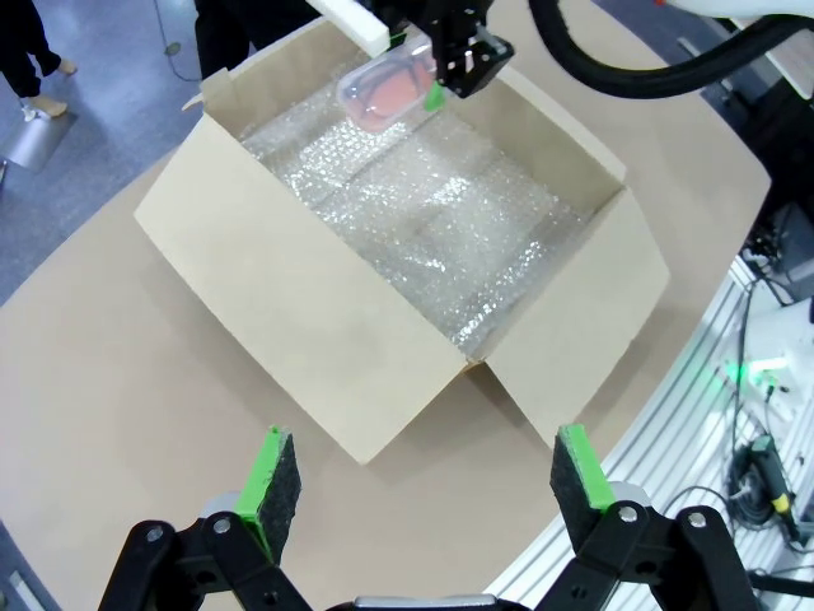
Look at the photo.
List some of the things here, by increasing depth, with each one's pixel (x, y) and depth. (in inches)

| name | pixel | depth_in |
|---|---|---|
| open cardboard box | [341, 340] | 14.7 |
| clear bubble wrap | [454, 224] | 19.2 |

